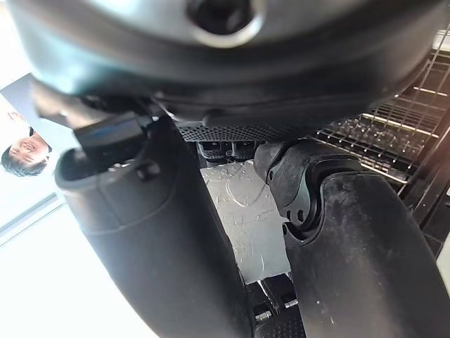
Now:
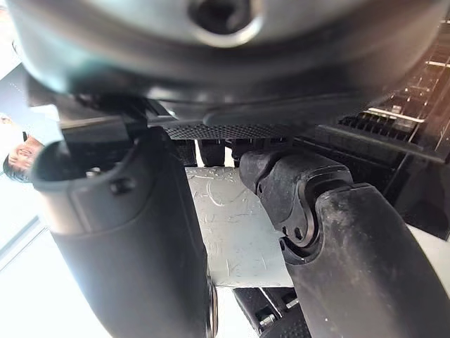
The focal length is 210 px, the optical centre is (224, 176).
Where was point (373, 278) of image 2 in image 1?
moved
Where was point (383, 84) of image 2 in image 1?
on the gripper
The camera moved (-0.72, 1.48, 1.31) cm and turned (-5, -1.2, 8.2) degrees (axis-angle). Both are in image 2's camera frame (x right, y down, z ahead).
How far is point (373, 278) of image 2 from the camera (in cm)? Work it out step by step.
Same point in image 1: it moved, so can't triangulate
Estimated depth ≈ 5.6 cm
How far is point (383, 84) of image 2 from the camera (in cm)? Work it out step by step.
Same point in image 1: it moves with the camera, so can't triangulate
Estimated depth ≈ 5.1 cm
